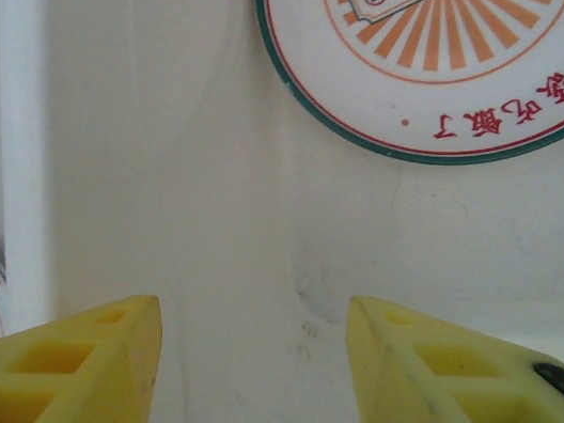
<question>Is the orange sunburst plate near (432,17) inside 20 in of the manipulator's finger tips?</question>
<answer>yes</answer>
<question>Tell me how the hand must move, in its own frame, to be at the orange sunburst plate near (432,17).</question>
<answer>3.6 in right, 1.8 in up, 6.2 in forward</answer>
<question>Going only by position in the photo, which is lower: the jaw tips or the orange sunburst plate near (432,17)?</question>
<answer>the jaw tips</answer>
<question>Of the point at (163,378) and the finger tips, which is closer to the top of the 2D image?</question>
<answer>the finger tips</answer>
